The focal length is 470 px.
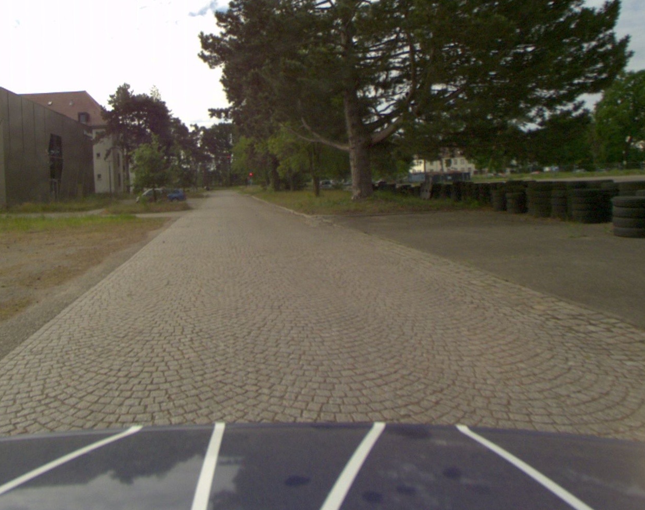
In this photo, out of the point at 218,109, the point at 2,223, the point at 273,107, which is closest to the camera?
the point at 273,107

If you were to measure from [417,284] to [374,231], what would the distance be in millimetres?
7424

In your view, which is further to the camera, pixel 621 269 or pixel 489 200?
pixel 489 200

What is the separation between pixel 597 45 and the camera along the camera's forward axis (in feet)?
61.1

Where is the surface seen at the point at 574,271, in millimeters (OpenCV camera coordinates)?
(3997, 197, 9074)

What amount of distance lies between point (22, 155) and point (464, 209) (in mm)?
34934

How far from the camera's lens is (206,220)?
21468 millimetres

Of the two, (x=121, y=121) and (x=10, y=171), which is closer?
(x=10, y=171)

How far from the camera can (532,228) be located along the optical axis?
15.9 m

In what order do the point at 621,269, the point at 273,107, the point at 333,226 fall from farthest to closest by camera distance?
the point at 333,226
the point at 273,107
the point at 621,269

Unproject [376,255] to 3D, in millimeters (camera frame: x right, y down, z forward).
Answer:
(1081, -37, 11556)

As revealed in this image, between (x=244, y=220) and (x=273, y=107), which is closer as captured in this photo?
(x=273, y=107)

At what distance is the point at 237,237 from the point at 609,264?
9313 mm

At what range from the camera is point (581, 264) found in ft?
31.6

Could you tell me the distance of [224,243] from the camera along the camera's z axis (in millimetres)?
13410

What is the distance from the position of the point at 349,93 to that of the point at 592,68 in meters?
9.25

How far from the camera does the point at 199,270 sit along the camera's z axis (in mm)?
9100

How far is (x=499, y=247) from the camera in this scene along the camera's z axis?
38.4ft

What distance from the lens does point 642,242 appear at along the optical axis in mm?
11142

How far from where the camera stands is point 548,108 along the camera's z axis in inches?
737

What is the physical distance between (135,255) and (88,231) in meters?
7.73

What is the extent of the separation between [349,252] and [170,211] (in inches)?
823

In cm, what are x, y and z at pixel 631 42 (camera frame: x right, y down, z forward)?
(1049, -754, 1841)
